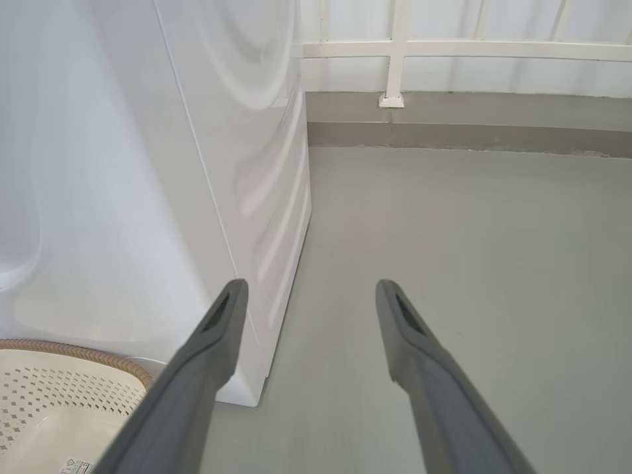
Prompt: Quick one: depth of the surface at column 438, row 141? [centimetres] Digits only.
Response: 98.4

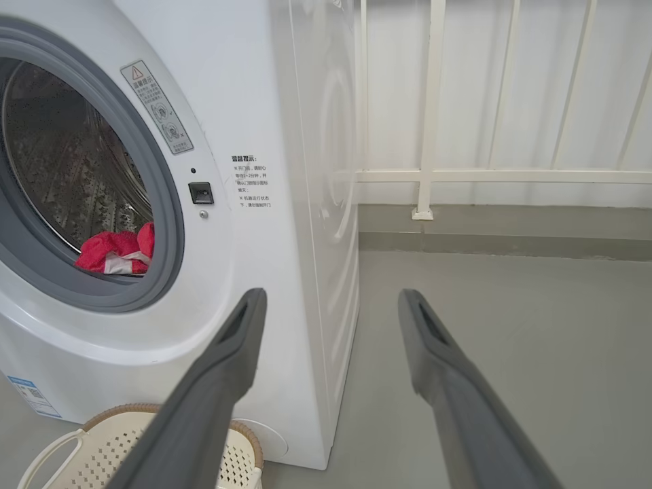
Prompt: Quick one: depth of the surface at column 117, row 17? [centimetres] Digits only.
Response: 27.3

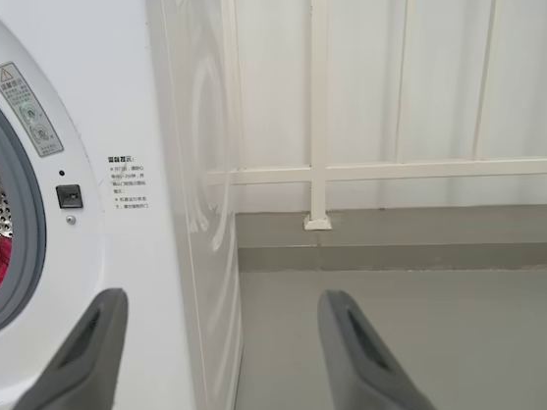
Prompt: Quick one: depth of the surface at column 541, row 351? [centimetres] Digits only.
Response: 97.6

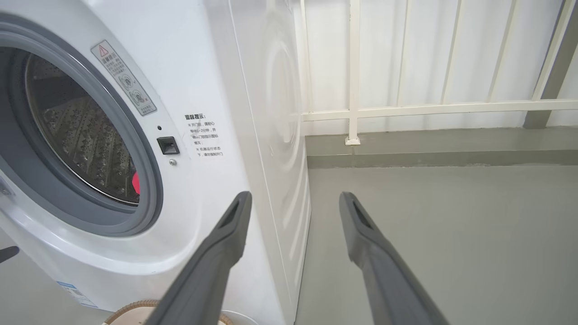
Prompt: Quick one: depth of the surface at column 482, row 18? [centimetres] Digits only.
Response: 87.4

